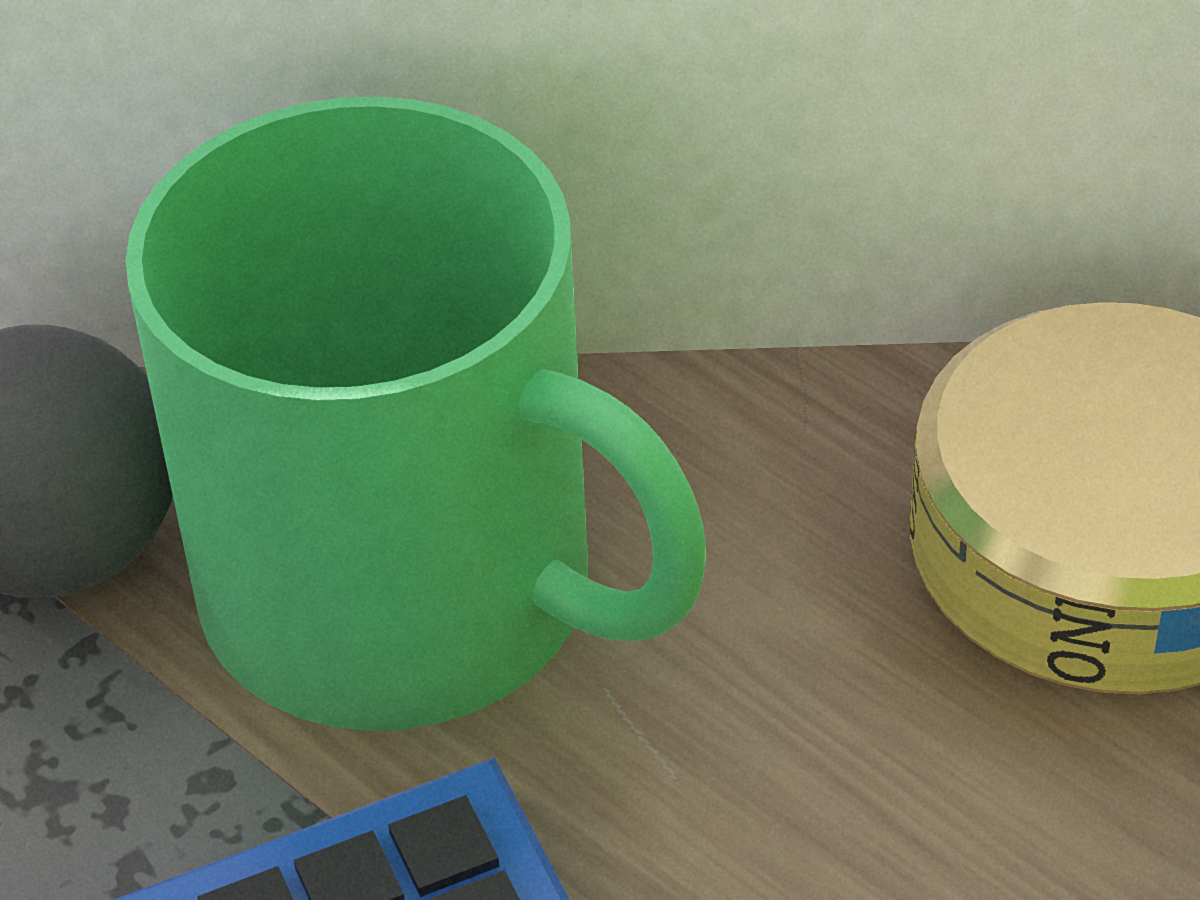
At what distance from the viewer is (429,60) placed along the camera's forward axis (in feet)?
1.886

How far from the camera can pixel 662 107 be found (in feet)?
1.918

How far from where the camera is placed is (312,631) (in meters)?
0.545

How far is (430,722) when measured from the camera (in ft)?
1.856

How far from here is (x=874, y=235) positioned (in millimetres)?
612

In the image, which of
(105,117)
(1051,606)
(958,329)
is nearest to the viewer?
(1051,606)

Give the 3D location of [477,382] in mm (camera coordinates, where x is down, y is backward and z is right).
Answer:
(-12, -504, -22)

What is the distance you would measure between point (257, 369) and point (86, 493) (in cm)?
5.0

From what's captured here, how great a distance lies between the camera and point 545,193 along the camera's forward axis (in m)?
0.531

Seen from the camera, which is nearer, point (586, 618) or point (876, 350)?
point (586, 618)

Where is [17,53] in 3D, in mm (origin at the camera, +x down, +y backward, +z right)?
(-81, -572, -119)

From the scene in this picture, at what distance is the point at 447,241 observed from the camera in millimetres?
572

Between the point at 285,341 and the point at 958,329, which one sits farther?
the point at 958,329

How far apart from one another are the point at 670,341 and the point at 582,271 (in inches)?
1.17

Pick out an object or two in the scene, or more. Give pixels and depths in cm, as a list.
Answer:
- ball (74, 462): 55.5 cm

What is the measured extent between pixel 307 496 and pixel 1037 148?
0.182m

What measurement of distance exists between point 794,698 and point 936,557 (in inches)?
1.60

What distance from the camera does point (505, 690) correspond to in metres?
0.569
